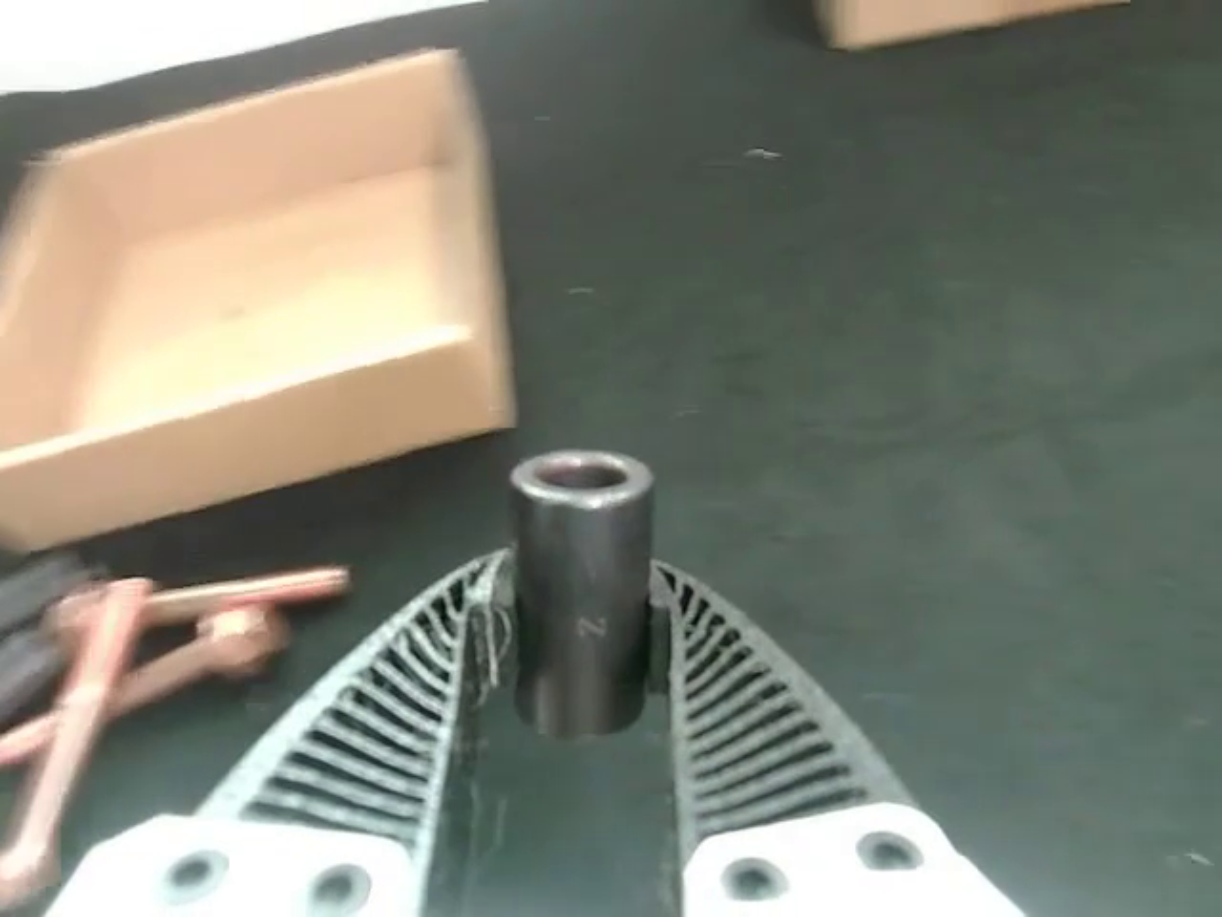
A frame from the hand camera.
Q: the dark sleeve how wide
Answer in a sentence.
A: The real-world width of the dark sleeve is close to 1.8 centimetres.
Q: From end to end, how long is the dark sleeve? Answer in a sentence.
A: Measured along its longest side, the dark sleeve is about 4.0 centimetres.
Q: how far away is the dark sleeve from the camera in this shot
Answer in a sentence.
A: Seen from the camera, the dark sleeve lies at a depth of 11.3 centimetres.
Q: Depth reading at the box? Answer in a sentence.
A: From the lens, the box is about 33.3 centimetres away.
